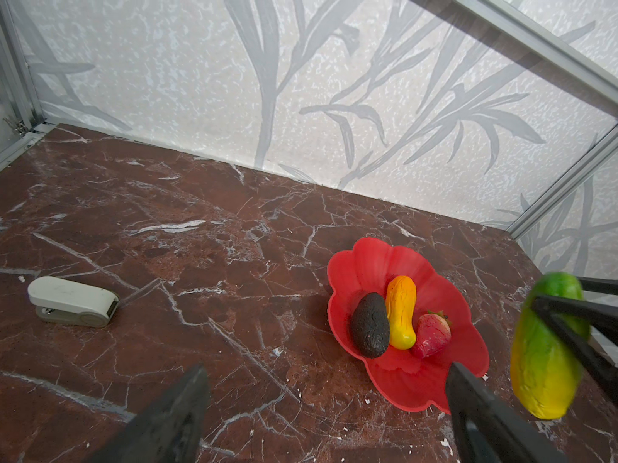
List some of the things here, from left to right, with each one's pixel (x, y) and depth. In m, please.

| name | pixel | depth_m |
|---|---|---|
| white stapler | [58, 300] | 0.243 |
| dark avocado | [369, 330] | 0.329 |
| yellow orange squash | [400, 299] | 0.394 |
| red flower-shaped bowl | [410, 383] | 0.340 |

